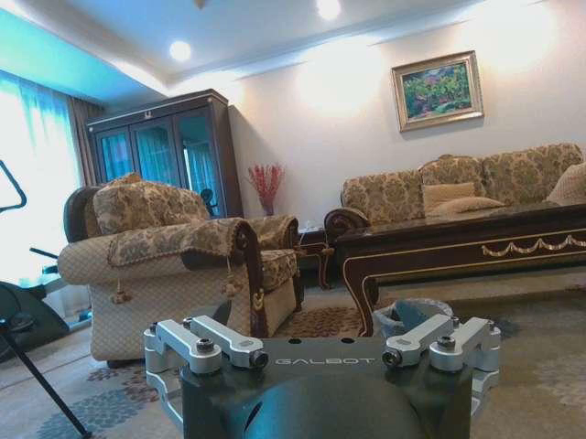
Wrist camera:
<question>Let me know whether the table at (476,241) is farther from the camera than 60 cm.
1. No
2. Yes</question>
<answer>2</answer>
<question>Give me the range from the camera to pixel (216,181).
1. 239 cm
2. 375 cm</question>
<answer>2</answer>
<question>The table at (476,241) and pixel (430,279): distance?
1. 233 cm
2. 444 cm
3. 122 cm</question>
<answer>3</answer>
